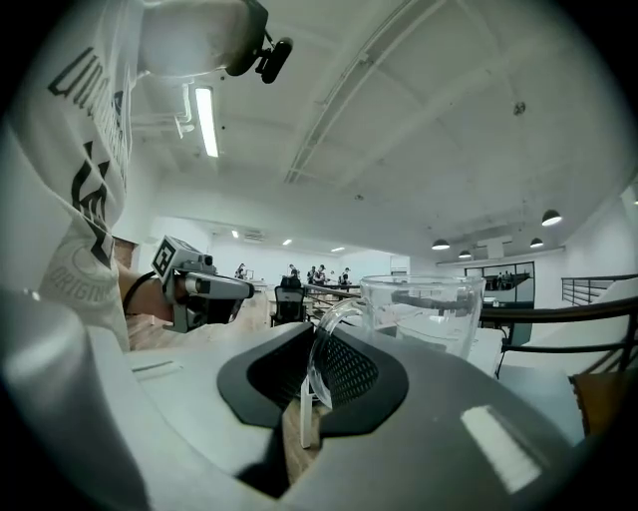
Comparing how far the point at (237,213) and the point at (321,148) are from the camera, the nearer is the point at (321,148).
The distance between the lens and the point at (304,235) is 11.8 ft.
The photo places the point at (249,171) at a depth of 10.3 ft.
The photo places the point at (404,251) at a depth of 16.4 ft.
A string stretched from the point at (304,235) to the point at (388,215) would measure 9.7 ft.
